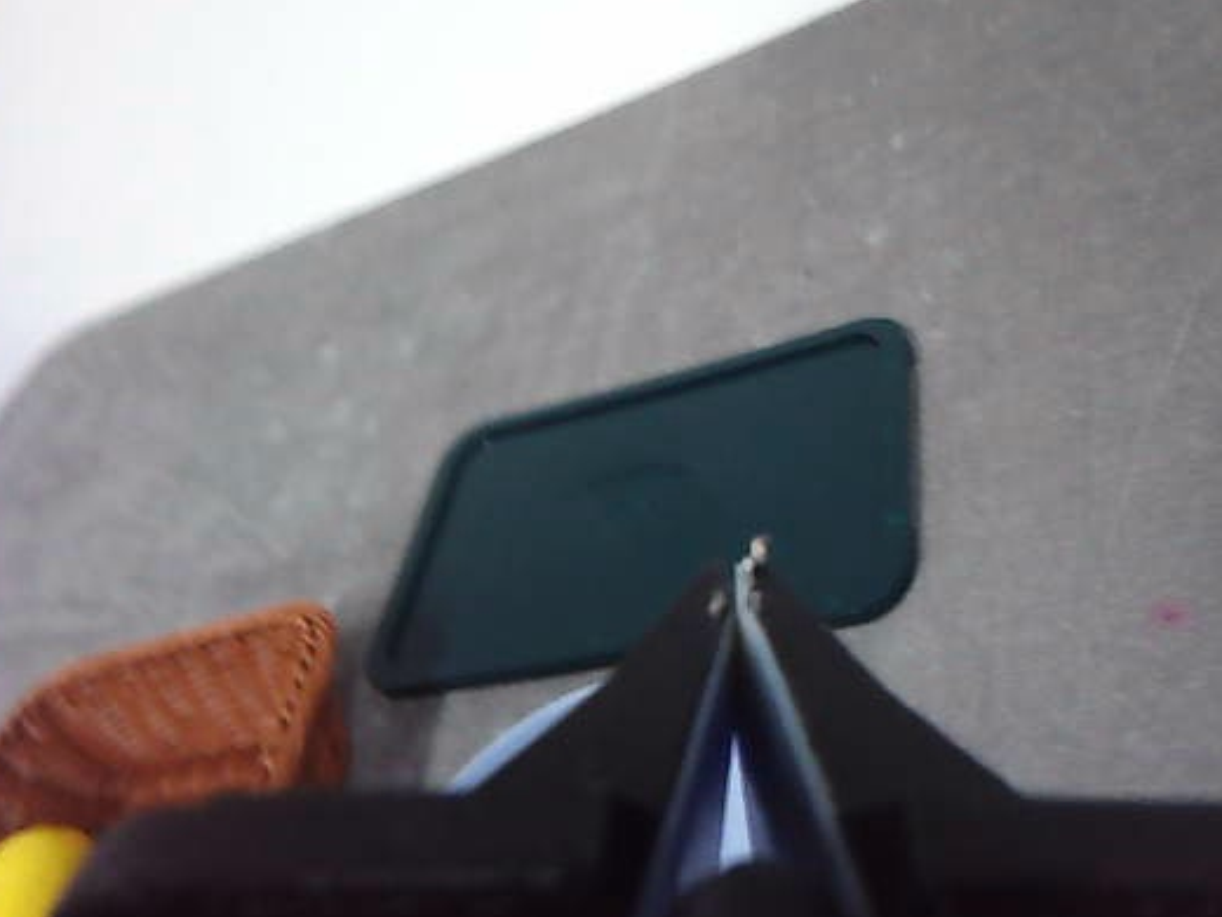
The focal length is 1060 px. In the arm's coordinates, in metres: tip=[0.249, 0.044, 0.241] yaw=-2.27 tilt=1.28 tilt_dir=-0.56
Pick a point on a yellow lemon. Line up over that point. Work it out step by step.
Yellow lemon: at (38, 882)
Going straight down, the gripper lands: below the picture
Error right in the picture ≈ -0.380 m
Error up in the picture ≈ 0.107 m
Picture right, in the arm's axes = (cos(yaw), sin(yaw)) = (cos(-2.27), sin(-2.27)) = (-0.644, -0.765)
Picture up, in the arm's axes = (-sin(yaw), cos(yaw)) = (0.765, -0.644)
Move = error right × picture right + error up × picture up = -0.380 × (-0.644, -0.765) + 0.107 × (0.765, -0.644) = (0.327, 0.222) m
Target = tip + move = (0.249, 0.044) + (0.327, 0.222) = (0.576, 0.266) m
Length of the move = √(0.327² + 0.222²) = 0.395 m
Lined up already (within 0.02 m)? 0.395 ≥ 0.02, so no
